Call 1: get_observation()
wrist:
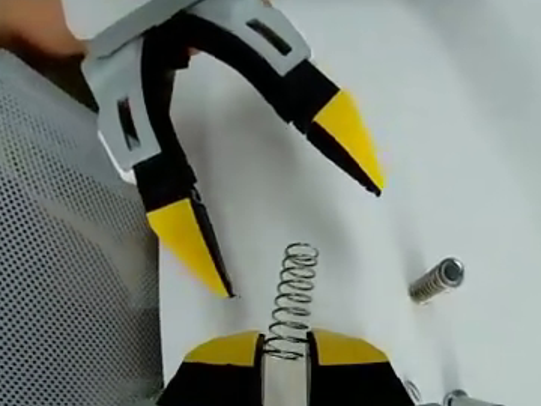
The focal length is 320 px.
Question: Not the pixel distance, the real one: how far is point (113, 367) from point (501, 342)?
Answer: Around 10.3 inches

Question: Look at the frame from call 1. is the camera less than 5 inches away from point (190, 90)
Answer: No

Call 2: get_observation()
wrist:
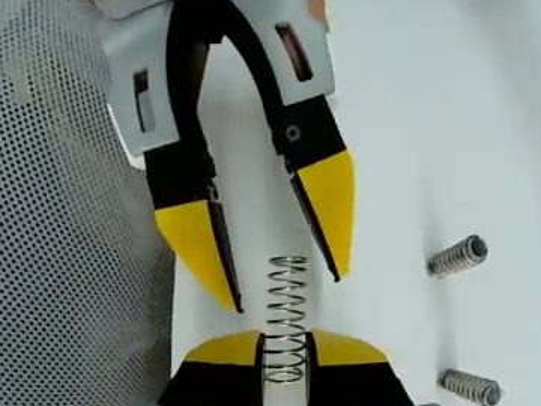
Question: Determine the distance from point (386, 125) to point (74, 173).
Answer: Around 8.7 inches

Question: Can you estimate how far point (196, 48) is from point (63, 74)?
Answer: Around 3.8 inches

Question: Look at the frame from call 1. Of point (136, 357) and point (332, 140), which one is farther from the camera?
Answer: Point (136, 357)

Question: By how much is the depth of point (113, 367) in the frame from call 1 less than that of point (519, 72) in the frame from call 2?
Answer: 2.4 inches

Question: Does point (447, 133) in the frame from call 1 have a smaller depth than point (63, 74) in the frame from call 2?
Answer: No

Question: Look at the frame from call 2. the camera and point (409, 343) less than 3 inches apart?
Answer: No

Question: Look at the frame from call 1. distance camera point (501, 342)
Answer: Around 6.1 inches

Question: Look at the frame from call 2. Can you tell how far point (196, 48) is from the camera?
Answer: Around 5.0 inches

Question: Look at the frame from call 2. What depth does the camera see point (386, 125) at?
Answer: Around 9.0 inches

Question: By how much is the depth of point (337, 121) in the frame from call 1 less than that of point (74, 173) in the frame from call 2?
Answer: 1.3 inches

